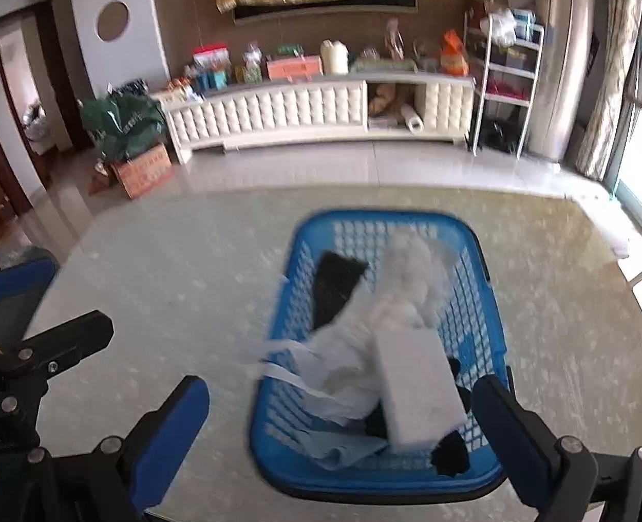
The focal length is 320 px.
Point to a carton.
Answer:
(146, 172)

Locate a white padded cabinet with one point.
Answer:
(288,111)

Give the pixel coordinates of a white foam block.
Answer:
[416,389]

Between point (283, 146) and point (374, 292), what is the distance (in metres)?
1.535

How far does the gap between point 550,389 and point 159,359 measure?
48.6 centimetres

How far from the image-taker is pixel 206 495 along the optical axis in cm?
23.7

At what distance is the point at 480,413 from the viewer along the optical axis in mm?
90

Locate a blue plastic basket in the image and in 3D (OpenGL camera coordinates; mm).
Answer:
(488, 306), at (131, -34, -220)

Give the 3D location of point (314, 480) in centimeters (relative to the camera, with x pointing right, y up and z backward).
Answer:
(-0.6, -12.3, -14.7)

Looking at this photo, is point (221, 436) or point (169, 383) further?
point (169, 383)

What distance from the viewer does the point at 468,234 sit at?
0.278 m

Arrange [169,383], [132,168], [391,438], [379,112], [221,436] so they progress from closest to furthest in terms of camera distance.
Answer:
[391,438]
[221,436]
[169,383]
[132,168]
[379,112]

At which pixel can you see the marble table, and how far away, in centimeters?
[175, 306], 41.4 centimeters

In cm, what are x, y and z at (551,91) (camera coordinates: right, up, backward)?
(118.2, 93.7, -114.3)

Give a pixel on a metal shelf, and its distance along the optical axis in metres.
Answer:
(509, 80), 1.270 metres

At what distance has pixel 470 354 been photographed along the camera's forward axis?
0.782 ft

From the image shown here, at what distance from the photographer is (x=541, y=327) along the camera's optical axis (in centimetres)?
32.8

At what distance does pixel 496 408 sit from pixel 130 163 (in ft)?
5.777

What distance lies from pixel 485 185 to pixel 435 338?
1.328 m

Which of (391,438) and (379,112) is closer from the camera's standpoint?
(391,438)

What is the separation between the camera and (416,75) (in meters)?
1.285

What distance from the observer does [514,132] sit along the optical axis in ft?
4.720

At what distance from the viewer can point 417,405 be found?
18.9 centimetres
